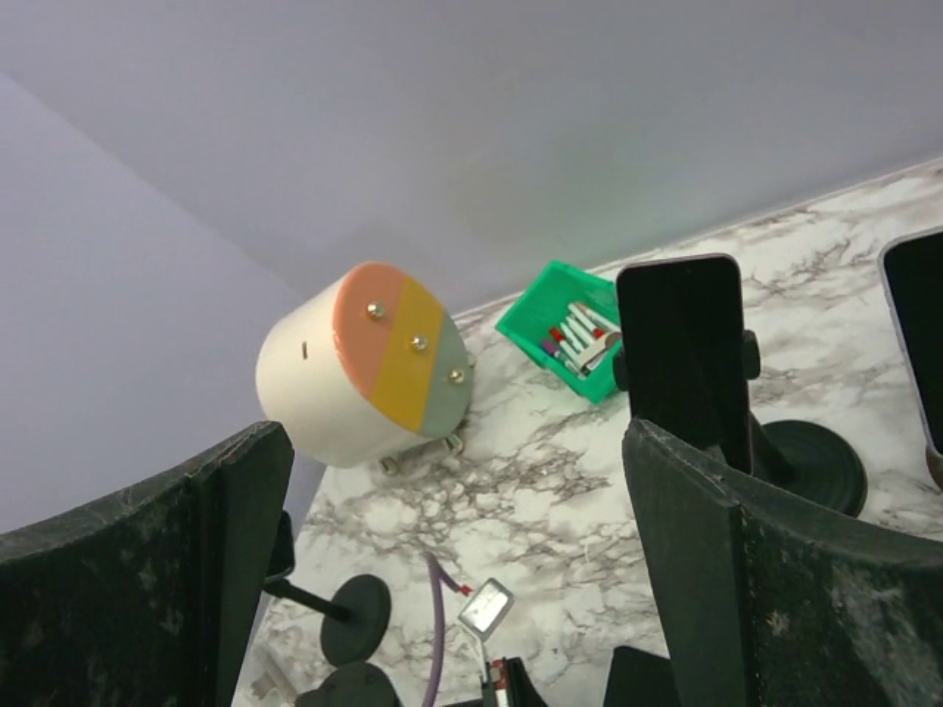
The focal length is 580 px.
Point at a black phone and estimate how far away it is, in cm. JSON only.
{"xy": [682, 302], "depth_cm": 34.1}
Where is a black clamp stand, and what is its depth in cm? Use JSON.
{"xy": [355, 625], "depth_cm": 69.6}
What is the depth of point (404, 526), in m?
0.767
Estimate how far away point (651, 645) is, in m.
0.481
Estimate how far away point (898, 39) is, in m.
0.511
